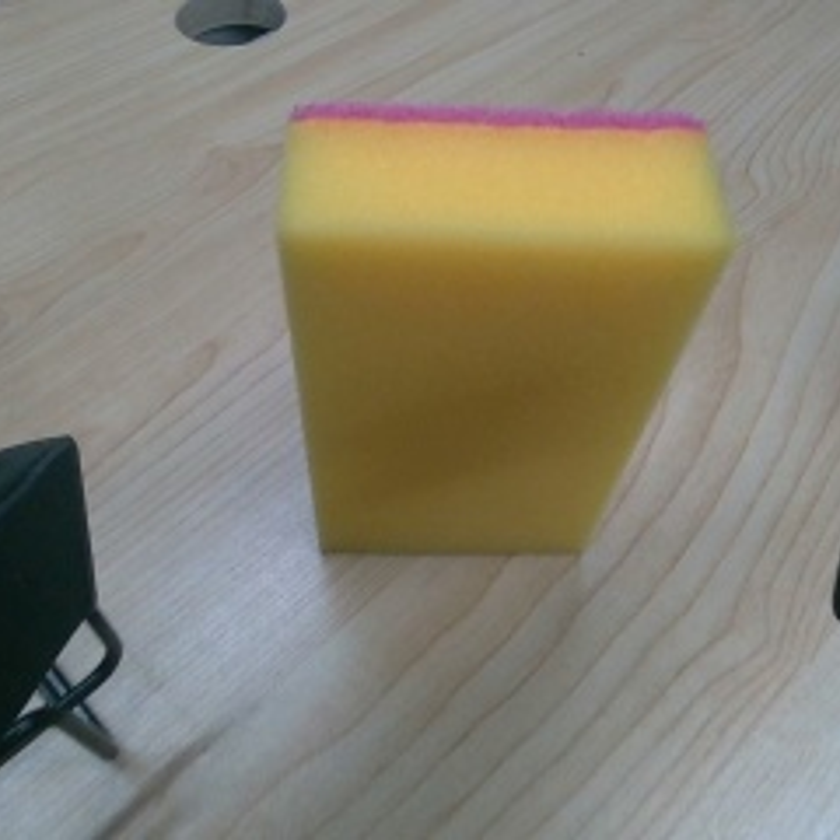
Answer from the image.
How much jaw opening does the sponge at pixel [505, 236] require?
The sponge at pixel [505, 236]: about 0.066m.

